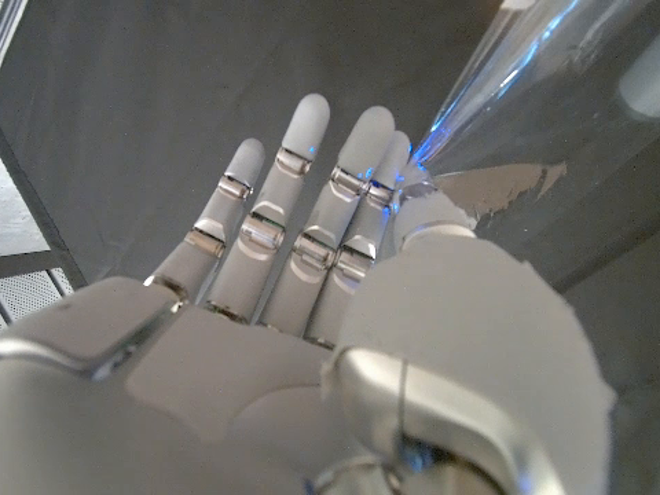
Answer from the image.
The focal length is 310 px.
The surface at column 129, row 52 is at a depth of 15.6 inches.
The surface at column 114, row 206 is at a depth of 16.5 inches.
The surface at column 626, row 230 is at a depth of 11.8 inches.
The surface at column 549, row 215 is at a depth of 12.1 inches.
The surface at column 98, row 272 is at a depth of 17.1 inches.
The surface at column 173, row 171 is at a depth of 15.3 inches.
